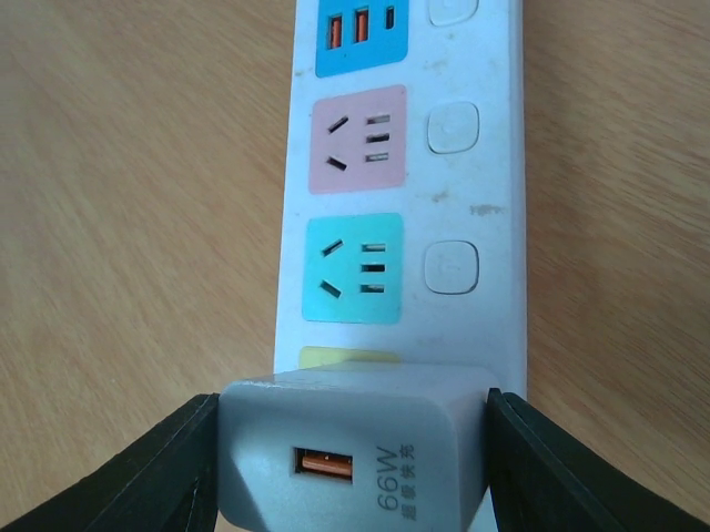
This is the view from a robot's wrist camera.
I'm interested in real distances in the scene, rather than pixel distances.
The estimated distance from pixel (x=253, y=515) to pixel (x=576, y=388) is 110 millimeters.
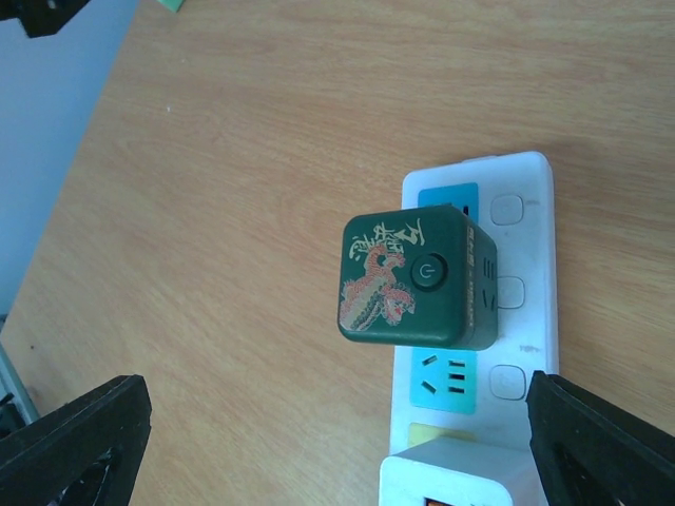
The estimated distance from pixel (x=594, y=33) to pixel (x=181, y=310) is 371 millimeters.
